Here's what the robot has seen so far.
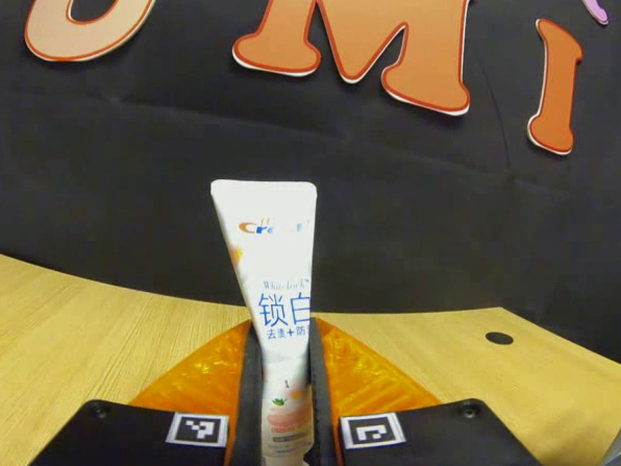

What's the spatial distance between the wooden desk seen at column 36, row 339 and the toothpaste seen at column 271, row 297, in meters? 0.357 m
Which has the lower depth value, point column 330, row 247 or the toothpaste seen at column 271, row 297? the toothpaste seen at column 271, row 297
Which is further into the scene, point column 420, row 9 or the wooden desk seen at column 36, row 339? point column 420, row 9
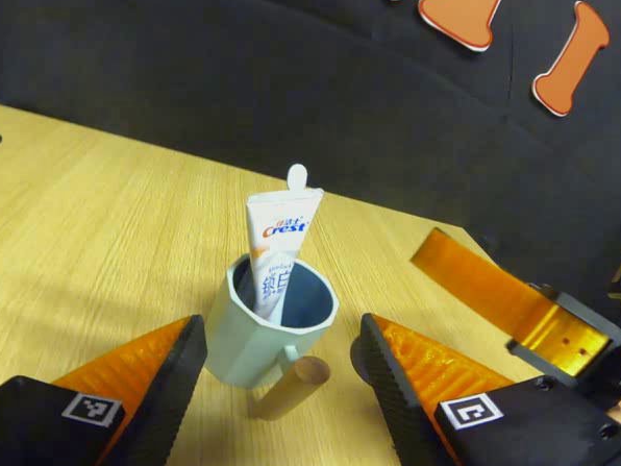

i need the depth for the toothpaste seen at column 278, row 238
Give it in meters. 0.197 m
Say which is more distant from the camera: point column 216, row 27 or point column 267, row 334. point column 216, row 27
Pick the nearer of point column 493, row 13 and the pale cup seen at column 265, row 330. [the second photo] the pale cup seen at column 265, row 330
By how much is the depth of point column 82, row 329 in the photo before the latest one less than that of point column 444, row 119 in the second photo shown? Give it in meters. 0.214 m
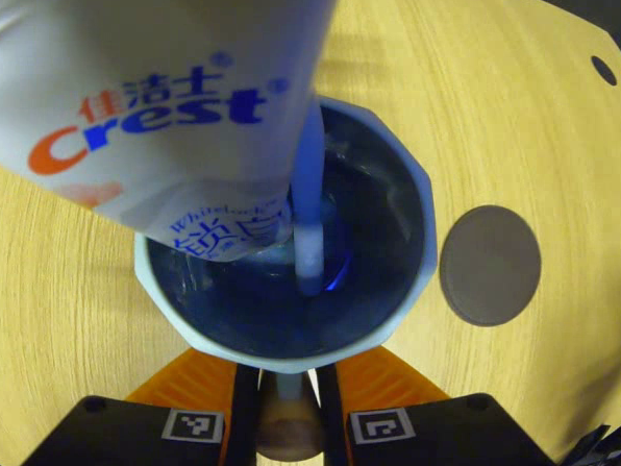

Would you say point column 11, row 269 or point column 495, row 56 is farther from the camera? point column 495, row 56
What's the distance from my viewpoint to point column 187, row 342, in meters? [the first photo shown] 0.380 m
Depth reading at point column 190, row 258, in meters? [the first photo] 0.474 m
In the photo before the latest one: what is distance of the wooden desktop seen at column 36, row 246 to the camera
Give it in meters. 0.250 m
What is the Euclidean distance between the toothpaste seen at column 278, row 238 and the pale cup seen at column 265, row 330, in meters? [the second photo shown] 0.066 m
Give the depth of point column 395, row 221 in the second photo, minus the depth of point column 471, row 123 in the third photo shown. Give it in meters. 0.366 m
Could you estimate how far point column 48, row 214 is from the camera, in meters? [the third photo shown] 0.223 m
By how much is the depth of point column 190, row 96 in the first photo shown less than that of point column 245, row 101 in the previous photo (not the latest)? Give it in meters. 0.075 m
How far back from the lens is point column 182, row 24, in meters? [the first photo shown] 0.360 m
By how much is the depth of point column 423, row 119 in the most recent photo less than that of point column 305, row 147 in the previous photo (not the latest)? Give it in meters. 0.278 m
